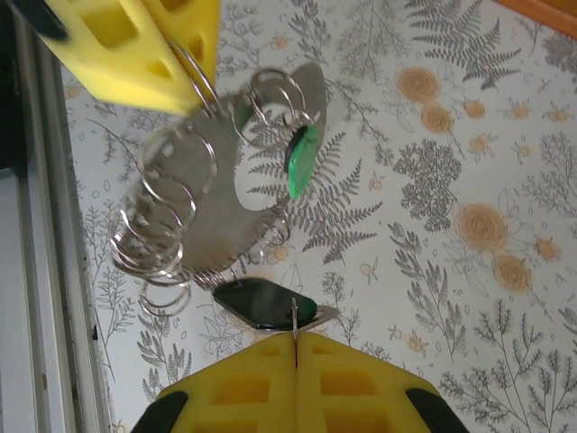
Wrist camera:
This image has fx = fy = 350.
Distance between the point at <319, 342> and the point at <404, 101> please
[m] 0.297 meters.
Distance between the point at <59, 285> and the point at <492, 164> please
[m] 0.373 meters.
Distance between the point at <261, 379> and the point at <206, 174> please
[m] 0.069 meters.
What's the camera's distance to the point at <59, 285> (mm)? 271 millimeters.
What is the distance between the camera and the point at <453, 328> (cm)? 26.0 centimeters.
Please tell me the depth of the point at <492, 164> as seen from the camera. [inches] 12.1 inches.
